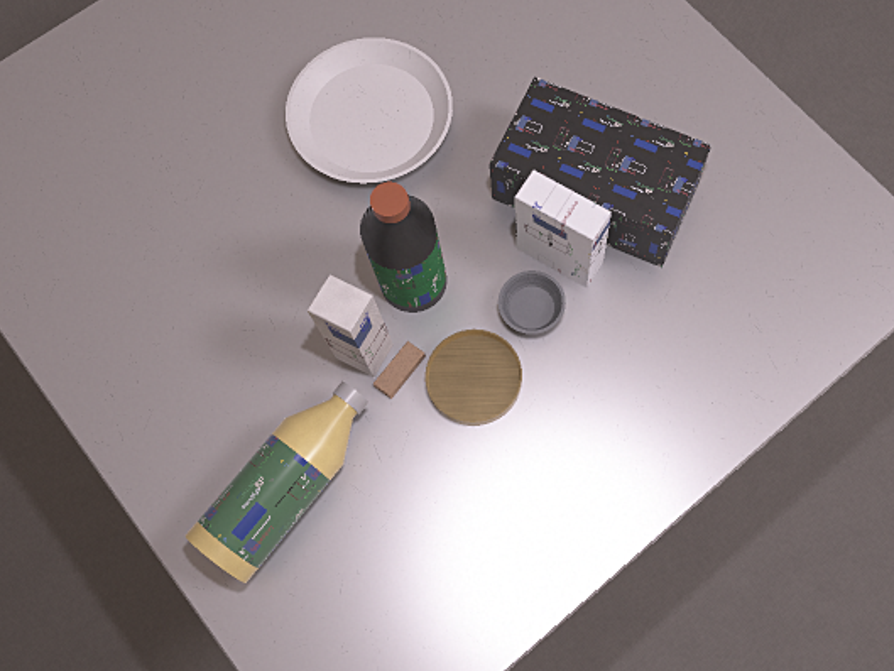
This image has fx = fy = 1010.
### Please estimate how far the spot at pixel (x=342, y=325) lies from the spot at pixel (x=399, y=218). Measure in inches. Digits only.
4

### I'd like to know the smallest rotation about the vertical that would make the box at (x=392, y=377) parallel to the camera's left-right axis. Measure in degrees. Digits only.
52

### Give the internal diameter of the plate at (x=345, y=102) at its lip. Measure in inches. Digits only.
6

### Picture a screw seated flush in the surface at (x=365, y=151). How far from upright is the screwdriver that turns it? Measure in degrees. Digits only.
0

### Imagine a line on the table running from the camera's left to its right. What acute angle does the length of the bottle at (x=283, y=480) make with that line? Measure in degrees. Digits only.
52

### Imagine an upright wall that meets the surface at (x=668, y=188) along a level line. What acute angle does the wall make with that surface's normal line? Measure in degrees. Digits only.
0

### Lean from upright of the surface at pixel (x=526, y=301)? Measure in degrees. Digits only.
90

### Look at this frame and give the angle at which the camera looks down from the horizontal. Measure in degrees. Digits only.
71

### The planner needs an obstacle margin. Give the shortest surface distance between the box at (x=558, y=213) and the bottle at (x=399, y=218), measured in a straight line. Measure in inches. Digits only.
3

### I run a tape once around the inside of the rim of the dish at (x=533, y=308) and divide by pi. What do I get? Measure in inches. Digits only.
2

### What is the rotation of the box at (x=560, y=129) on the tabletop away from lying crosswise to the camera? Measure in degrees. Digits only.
26

